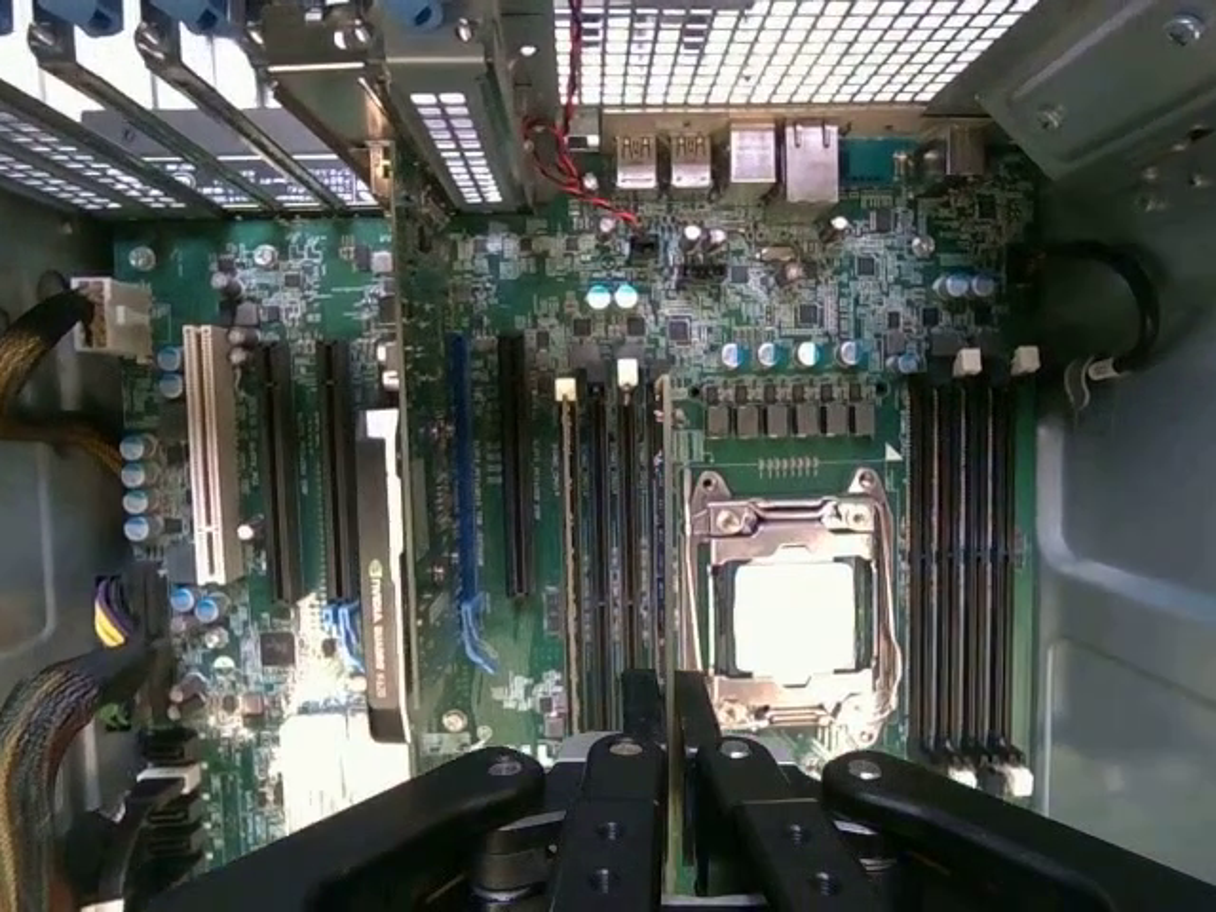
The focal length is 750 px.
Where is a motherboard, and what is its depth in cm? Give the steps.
Position in the image: (605, 513)
Edges: (133, 548), (1029, 445)
Span in pixels = √((1029 - 133)² + (548 - 445)²) = 902 px
Real span ≈ 31.9 cm
Distance = focal length × real span / span in pixels = 750 × 31.9 / 902 = 26.5 cm
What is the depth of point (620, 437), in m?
0.259
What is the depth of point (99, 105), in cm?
16.5
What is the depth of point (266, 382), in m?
0.248
